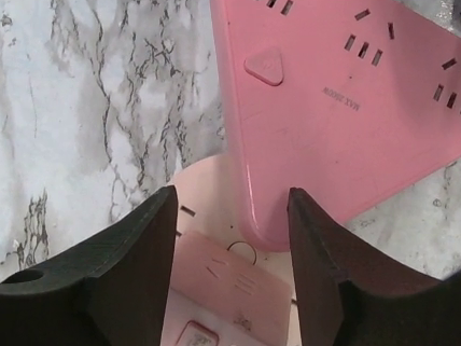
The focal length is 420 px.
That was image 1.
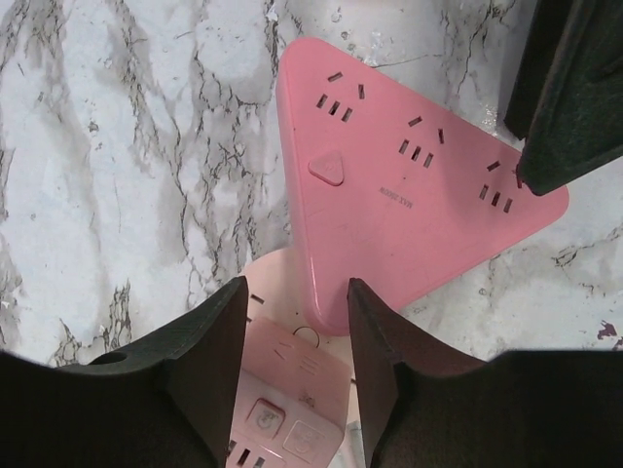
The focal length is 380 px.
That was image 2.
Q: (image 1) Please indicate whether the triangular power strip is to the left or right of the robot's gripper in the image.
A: right
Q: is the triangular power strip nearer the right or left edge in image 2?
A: right
